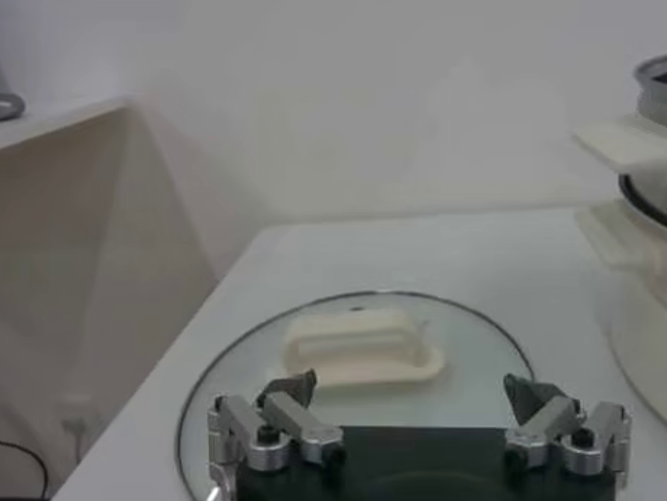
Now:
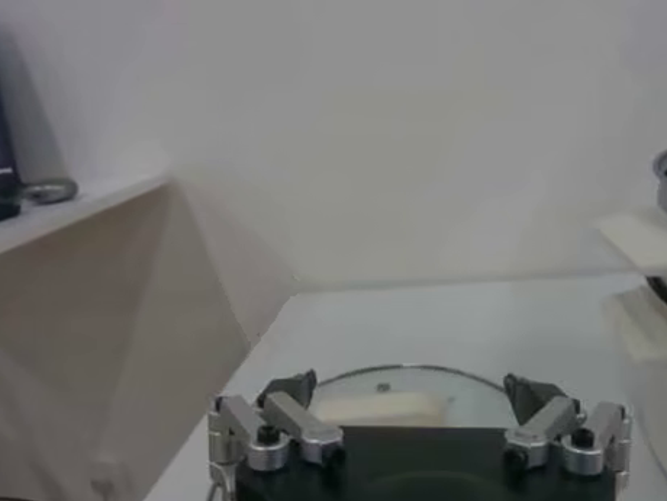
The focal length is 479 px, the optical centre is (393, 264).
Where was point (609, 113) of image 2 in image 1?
[589, 39]
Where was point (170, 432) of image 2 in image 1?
[140, 369]
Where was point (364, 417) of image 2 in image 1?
[337, 331]
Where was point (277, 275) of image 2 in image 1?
[246, 207]
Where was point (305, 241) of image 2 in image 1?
[275, 172]
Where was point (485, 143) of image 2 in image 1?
[461, 68]
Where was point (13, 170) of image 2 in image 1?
out of view
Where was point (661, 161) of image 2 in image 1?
[644, 69]
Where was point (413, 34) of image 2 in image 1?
out of view
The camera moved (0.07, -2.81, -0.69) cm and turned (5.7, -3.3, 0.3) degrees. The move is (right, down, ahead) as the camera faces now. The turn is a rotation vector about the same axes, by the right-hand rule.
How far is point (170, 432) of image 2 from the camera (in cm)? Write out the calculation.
Same point in image 1: (140, 369)
Lens distortion: small
Corrected for the turn = (140, 369) rotated by (-5.7, 3.3, -0.3) degrees = (169, 418)
Shift in y = 418 - 432 = -14 px
Pixels from centre = 418 - 264 = 154 px
Depth = (focal length * move down - pixels from centre * move ahead) / shift = (479 * (-2.81) - 154 * (-0.69)) / (-14) = (-1345.99 - (-106.26)) / (-14) = -1239.73 / (-14) = 88.6 cm
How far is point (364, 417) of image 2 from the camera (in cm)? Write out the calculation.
Same point in image 1: (337, 331)
Lens distortion: small
Corrected for the turn = (337, 331) rotated by (-5.7, 3.3, -0.3) degrees = (365, 380)
Shift in y = 380 - 417 = -37 px
Pixels from centre = 380 - 264 = 116 px
Depth = (focal length * move down - pixels from centre * move ahead) / shift = (479 * (-2.81) - 116 * (-0.69)) / (-37) = (-1345.99 - (-80.04)) / (-37) = -1265.95 / (-37) = 34.2 cm
